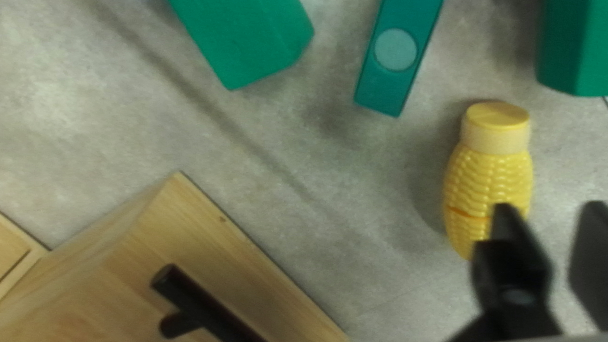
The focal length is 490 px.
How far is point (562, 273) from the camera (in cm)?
27.1
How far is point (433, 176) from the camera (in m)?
0.24
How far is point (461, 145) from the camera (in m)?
0.20
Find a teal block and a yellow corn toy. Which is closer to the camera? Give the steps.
Teal block: at (601, 14), depth ≈ 14.9 cm
Yellow corn toy: at (490, 171), depth ≈ 19.7 cm
Compare the depths: 14.9 < 19.7
Answer: teal block
